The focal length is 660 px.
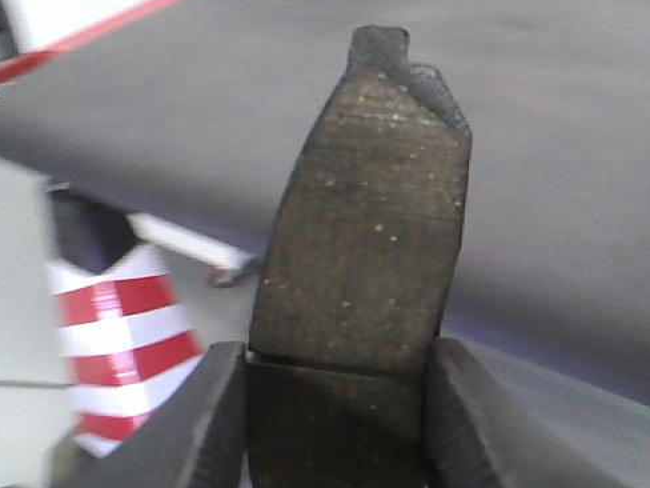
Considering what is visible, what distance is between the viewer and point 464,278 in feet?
1.656

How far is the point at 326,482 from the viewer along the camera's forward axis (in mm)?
121

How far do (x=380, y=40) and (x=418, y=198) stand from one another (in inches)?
1.36

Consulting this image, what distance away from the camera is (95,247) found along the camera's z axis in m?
0.880

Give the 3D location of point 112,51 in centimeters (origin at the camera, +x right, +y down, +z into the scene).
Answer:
(-27.8, -25.3, 86.2)

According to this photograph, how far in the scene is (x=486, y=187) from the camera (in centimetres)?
57.7

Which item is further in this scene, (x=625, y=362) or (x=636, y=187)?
(x=636, y=187)

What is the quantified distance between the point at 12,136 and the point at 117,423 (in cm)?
48.1

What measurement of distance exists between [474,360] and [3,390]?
5.200 feet

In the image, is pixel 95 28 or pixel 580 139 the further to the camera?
pixel 95 28

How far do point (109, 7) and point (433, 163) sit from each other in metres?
1.280

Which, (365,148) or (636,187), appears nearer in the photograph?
(365,148)

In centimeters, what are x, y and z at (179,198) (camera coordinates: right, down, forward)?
(-14.0, -4.4, 63.4)

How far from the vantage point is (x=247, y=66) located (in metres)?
0.802

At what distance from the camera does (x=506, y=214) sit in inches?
21.60

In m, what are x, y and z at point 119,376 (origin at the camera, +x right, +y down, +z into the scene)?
(-0.308, 0.199, 1.003)

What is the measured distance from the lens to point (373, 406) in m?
0.116

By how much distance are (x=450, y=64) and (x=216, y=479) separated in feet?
2.394

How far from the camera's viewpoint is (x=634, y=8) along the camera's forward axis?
2.784 feet

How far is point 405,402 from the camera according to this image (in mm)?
114

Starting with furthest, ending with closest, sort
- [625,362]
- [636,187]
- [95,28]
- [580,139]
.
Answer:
[95,28] → [580,139] → [636,187] → [625,362]

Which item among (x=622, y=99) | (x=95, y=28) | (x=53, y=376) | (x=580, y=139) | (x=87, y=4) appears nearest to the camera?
(x=580, y=139)
